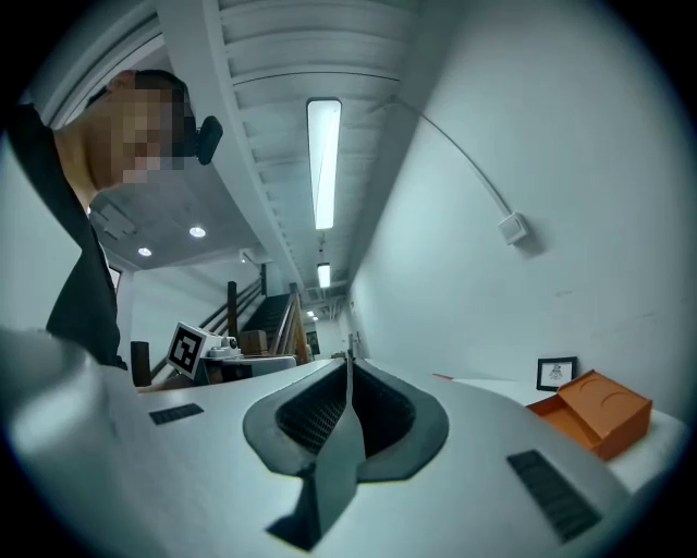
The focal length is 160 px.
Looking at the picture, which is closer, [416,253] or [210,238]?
[416,253]

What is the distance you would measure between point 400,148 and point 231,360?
1.45 meters

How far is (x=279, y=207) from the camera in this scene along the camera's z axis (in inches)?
67.83

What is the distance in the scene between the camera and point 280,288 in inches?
205.52

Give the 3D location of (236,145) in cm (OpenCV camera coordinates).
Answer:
(-74.5, -90.1, 80.0)

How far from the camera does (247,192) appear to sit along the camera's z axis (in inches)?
46.59

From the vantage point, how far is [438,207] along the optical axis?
32.08 inches

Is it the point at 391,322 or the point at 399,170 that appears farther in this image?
the point at 391,322

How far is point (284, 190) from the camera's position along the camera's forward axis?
1518 millimetres

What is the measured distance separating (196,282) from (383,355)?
3364 mm

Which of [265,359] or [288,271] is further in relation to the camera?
[288,271]

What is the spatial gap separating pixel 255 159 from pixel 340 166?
77.0 cm

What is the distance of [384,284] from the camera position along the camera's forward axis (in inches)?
72.37

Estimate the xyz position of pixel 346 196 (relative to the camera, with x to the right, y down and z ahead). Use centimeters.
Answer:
(-0.8, -95.6, 179.2)

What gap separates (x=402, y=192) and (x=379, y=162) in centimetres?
51.0

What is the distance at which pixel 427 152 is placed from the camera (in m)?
0.76

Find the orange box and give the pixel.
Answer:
(594, 413)

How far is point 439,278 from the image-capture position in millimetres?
932
